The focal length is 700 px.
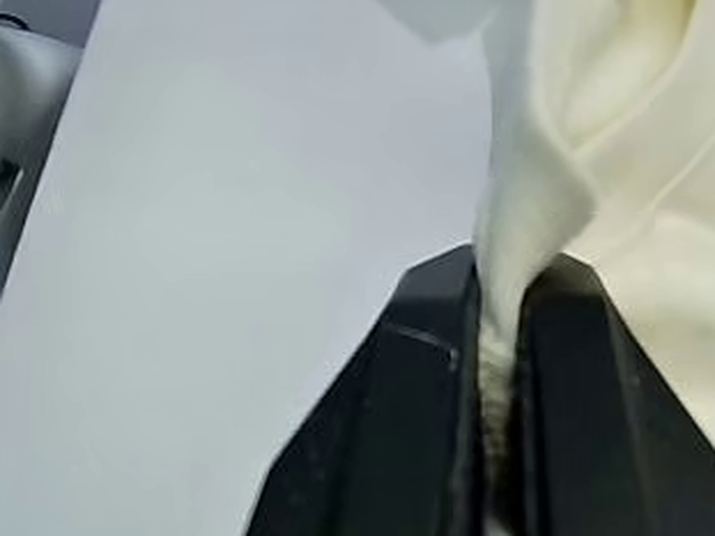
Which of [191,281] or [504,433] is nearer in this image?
[504,433]

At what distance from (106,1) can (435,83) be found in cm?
10.9

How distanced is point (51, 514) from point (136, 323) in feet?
0.15

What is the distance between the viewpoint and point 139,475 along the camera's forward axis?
0.607 ft

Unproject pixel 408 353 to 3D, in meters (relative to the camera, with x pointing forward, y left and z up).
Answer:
(0.068, -0.005, -0.008)

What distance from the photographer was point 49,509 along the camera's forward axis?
0.613ft

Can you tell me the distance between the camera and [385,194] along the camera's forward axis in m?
0.19

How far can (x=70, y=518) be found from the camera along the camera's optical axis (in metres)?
0.18

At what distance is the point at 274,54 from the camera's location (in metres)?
0.21

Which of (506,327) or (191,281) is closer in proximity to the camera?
(506,327)

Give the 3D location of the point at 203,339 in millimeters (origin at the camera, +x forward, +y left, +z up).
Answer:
(193, 38, -18)

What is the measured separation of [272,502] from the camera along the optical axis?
0.07 metres

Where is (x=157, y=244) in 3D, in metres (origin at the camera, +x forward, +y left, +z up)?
(0.205, 0.052, 0.007)

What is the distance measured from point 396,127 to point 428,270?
0.427 ft

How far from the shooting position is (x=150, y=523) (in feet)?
0.59

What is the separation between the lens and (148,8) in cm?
23.0

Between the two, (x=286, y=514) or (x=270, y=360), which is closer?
(x=286, y=514)

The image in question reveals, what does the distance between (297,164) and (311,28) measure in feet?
0.15

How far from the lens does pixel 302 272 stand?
19.3 cm

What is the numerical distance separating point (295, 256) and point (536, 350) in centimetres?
13.3

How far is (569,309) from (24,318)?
0.575ft
